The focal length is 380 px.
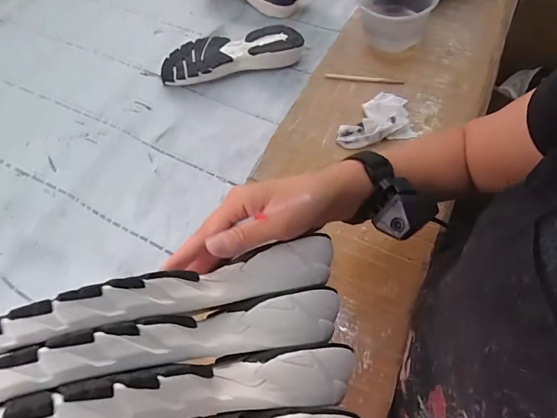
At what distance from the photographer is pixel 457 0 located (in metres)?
0.67

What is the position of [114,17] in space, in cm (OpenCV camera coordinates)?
(-32.6, -38.4, 78.0)

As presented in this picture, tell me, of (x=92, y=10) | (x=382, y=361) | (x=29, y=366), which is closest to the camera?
(x=29, y=366)

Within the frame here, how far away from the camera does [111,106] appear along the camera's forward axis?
0.67 m

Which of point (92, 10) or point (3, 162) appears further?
point (92, 10)

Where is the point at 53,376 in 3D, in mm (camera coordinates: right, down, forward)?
(-105, 78, 192)

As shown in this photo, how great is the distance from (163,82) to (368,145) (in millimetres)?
380

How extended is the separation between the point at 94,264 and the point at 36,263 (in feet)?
0.26

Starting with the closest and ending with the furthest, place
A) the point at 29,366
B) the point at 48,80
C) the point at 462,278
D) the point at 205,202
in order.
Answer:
the point at 29,366, the point at 462,278, the point at 205,202, the point at 48,80

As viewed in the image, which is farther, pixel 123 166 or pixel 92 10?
pixel 92 10

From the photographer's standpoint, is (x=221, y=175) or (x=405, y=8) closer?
(x=221, y=175)

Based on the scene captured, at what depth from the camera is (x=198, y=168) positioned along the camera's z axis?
58.6 centimetres

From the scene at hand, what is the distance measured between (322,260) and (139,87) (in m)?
0.53

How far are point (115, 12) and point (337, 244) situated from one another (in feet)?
2.21

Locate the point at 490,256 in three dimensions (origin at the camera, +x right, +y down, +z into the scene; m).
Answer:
(0.129, 0.029, 0.222)

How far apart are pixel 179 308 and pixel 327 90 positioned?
1.511 feet

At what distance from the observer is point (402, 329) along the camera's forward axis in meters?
0.41

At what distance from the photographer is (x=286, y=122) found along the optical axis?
0.56 m

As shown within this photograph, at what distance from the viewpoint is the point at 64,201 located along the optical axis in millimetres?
582

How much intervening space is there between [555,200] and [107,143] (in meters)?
0.61

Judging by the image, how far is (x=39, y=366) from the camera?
191 millimetres

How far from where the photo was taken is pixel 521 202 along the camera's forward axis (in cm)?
21.1

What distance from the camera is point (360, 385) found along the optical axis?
0.39 meters
